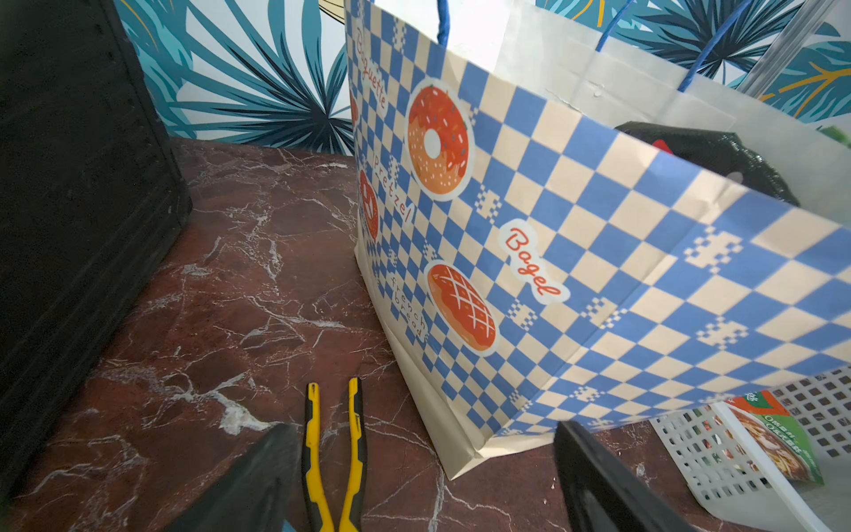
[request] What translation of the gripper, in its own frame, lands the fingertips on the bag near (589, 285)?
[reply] Right 6.2 cm, up 3.1 cm, forward 3.5 cm
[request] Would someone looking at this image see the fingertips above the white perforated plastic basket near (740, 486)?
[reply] Yes
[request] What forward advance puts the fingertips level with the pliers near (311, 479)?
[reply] Approximately 7.4 cm
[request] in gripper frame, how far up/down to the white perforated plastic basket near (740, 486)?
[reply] Down 17.9 cm
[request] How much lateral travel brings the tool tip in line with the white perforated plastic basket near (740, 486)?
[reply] Right 26.4 cm
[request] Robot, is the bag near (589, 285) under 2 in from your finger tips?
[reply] No
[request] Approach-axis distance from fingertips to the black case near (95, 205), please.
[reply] Approximately 17.5 cm
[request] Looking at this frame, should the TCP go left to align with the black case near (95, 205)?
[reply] Yes
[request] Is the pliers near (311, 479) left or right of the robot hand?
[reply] Left
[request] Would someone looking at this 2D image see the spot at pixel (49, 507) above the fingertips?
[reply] No
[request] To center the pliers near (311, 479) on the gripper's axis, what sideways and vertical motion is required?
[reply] Left 8.8 cm, down 15.7 cm
